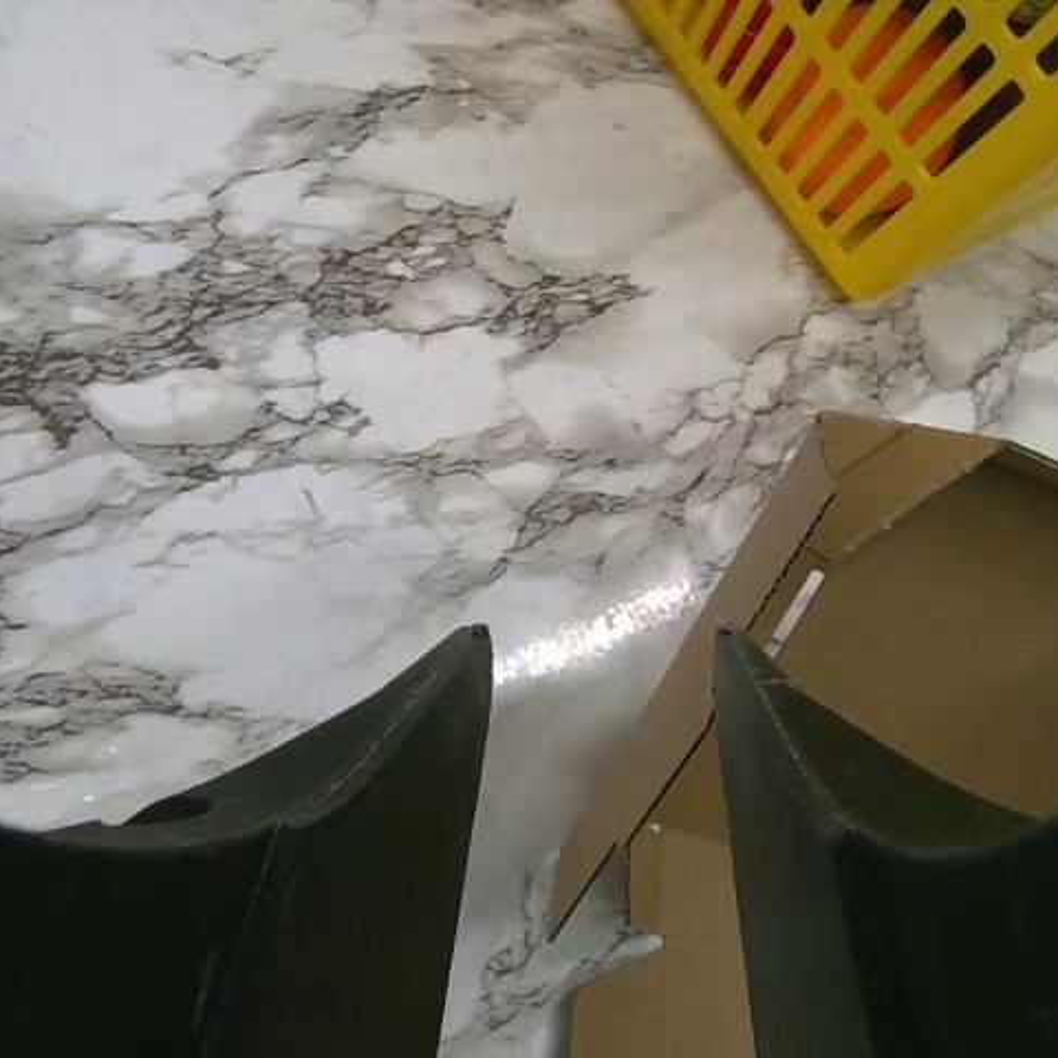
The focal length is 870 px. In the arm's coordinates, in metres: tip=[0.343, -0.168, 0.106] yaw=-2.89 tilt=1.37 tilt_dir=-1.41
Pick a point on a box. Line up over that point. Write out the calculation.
Box: at (1023, 627)
Where the gripper would land: (459, 758)
Offset right in the image ≈ 0.123 m
Offset up in the image ≈ 0.029 m
Image right, in the arm's axes = (cos(yaw), sin(yaw)) = (cos(-2.89), sin(-2.89)) = (-0.969, -0.249)
Image up, in the arm's axes = (-sin(yaw), cos(yaw)) = (0.249, -0.969)
Move = offset right · image right + offset up · image up = 0.123 · (-0.969, -0.249) + 0.029 · (0.249, -0.969) = (-0.112, -0.059) m
Target = tip + move = (0.343, -0.168) + (-0.112, -0.059) = (0.231, -0.227) m
Distance to move = √((-0.112)² + (-0.059)²) = 0.127 m
Lined up before the move (within 0.02 m)? 0.127 ≥ 0.02, so no
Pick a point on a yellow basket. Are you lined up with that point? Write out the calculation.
Yellow basket: at (834, 93)
Where the gripper would land: (459, 758)
Offset right in the image ≈ 0.100 m
Offset up in the image ≈ 0.240 m
Image right, in the arm's axes = (cos(yaw), sin(yaw)) = (cos(-2.89), sin(-2.89)) = (-0.969, -0.249)
Image up, in the arm's axes = (-sin(yaw), cos(yaw)) = (0.249, -0.969)
Move = offset right · image right + offset up · image up = 0.100 · (-0.969, -0.249) + 0.240 · (0.249, -0.969) = (-0.037, -0.257) m
Target = tip + move = (0.343, -0.168) + (-0.037, -0.257) = (0.306, -0.425) m
Distance to move = √((-0.037)² + (-0.257)²) = 0.260 m
Lined up (within 0.02 m)? 0.260 ≥ 0.02, so no
